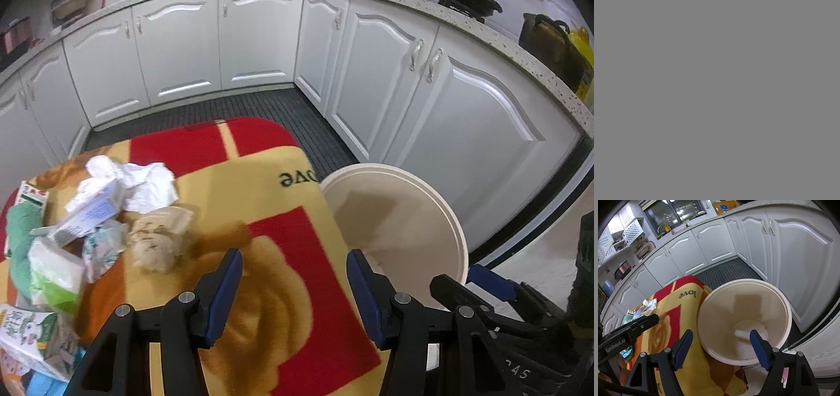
From the spot at pixel (748,370) to the bucket near (787,308) it is 490 millimeters.
The scene depth at the bucket near (787,308) is 194 millimeters.
Between the spot at pixel (689,267) and the spot at pixel (761,274), the one that lies farther from the camera is the spot at pixel (689,267).
The extra depth of the spot at pixel (748,370) over the spot at pixel (695,363) is 334 millimeters.
Checking the spot at pixel (689,378) against the spot at pixel (646,275), the farther from the camera turns out to be the spot at pixel (646,275).
Relative to the camera, the spot at pixel (681,282) sits at a depth of 314 millimeters.
